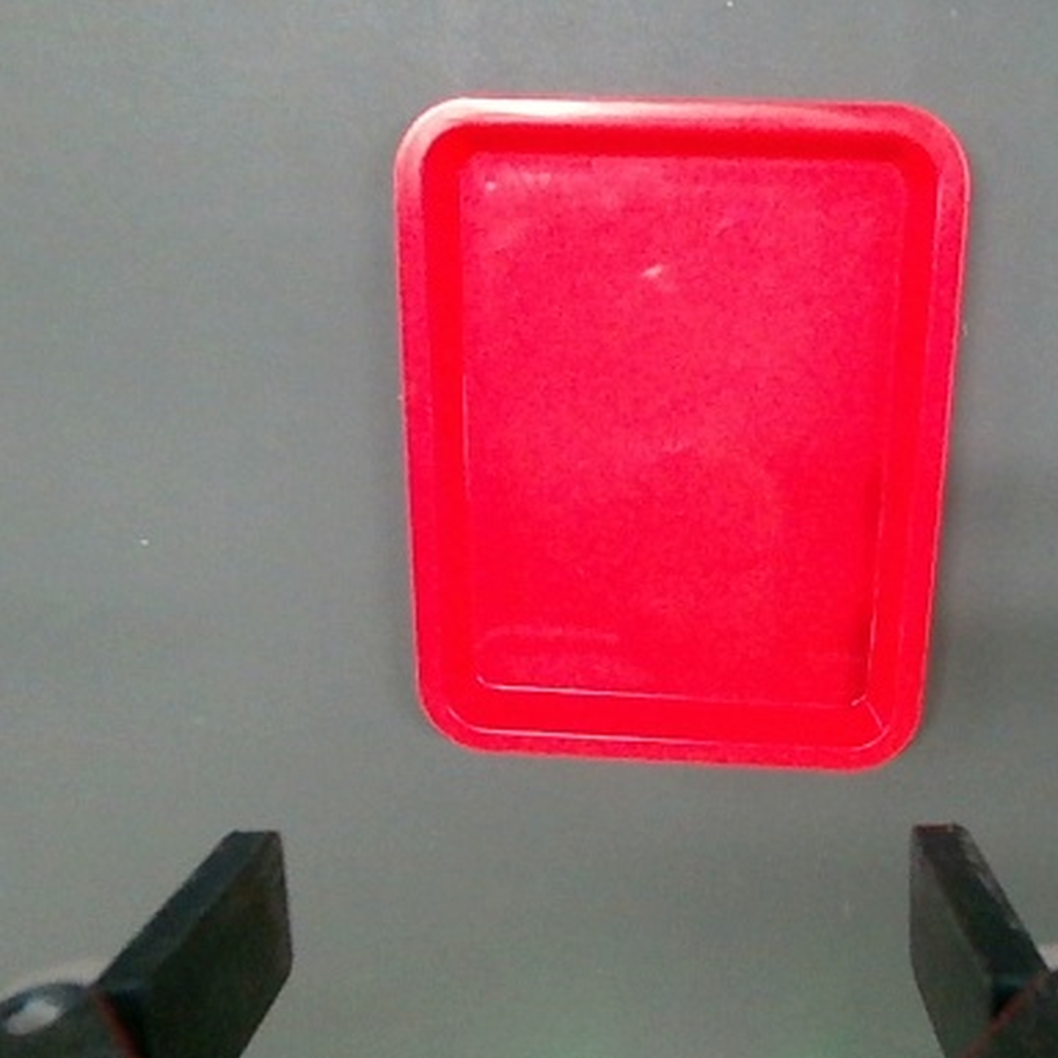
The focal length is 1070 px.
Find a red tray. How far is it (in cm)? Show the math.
Position in the image: (681, 304)
Edge pixels: (674, 757), (682, 104)
Apparent span = √((682 - 674)² + (757 - 104)²) = 653 px
Physical span ≈ 33.0 cm
Distance = focal length × physical span / apparent span = 1070 × 33.0 / 653 = 54.1 cm
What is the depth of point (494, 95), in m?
0.51
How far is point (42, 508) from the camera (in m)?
0.59
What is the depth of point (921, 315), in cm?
51.5
